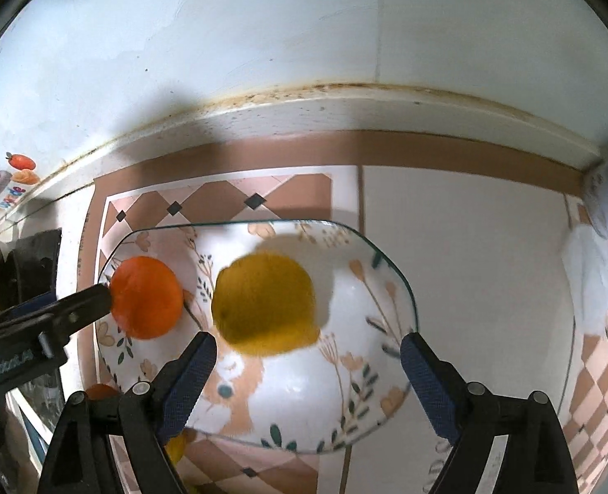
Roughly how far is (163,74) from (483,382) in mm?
340

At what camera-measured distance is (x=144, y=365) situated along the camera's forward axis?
185mm

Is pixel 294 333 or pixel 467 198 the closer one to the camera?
pixel 294 333

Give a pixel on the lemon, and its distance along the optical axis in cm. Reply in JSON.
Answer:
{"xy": [265, 303], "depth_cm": 11.7}

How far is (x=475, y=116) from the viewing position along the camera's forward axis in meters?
0.15

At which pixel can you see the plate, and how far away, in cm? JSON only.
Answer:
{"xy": [292, 390], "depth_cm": 16.3}

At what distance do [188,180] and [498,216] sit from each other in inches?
10.92

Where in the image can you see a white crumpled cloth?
(590, 274)

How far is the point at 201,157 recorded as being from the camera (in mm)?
221

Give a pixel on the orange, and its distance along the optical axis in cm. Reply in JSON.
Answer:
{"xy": [145, 296], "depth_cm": 14.8}

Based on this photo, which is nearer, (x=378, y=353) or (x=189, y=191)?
(x=378, y=353)

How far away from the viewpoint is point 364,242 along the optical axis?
15.3 cm

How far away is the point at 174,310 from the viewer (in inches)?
6.54

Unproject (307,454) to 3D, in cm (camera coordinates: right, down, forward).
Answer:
(0.2, 16.7, 15.7)

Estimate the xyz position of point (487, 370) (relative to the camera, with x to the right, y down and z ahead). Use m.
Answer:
(0.145, 0.095, 0.146)

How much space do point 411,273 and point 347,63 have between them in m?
0.16

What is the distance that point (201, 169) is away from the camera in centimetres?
21.9

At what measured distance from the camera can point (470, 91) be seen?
13.9 cm

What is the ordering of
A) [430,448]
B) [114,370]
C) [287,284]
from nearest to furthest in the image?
[287,284] < [430,448] < [114,370]

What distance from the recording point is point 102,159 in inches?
8.42

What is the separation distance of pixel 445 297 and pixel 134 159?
0.33m
